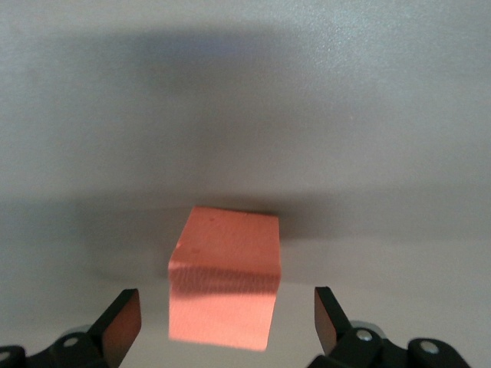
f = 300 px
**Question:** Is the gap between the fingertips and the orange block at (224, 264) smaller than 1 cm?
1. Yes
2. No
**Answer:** 2

